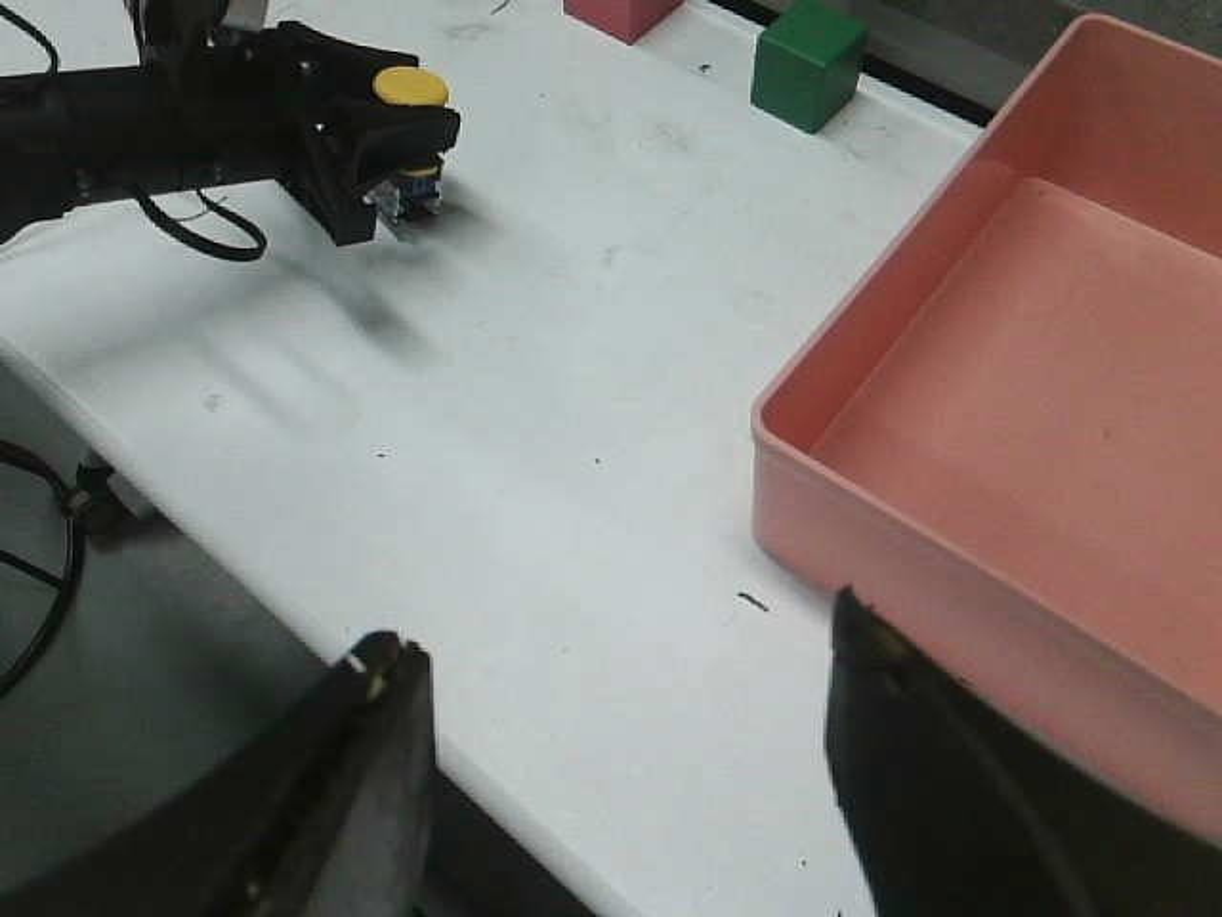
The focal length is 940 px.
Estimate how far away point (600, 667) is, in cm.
40.5
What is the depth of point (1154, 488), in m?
0.442
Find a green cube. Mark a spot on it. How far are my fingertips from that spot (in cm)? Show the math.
Where the fingertips would meet: at (629, 694), depth ≈ 11.7 cm
Green cube: at (812, 52), depth ≈ 54.2 cm
Forward = object depth − fingertip depth = 54.2 − 11.7 = 42.5 cm
Right of the fingertips ≈ 11.6 cm
Down from the fingertips ≈ -25.2 cm
Total distance = √(forward² + right² + down²) = √(42.5² + 11.6² + (-25.2)²) = 50.8 cm
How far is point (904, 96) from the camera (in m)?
0.592
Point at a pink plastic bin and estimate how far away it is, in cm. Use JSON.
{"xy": [990, 440], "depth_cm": 45.7}
